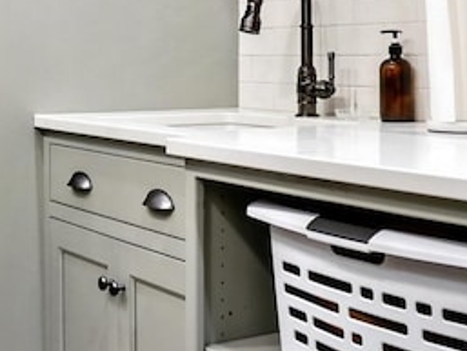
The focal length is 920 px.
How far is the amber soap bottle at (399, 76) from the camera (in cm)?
219.5
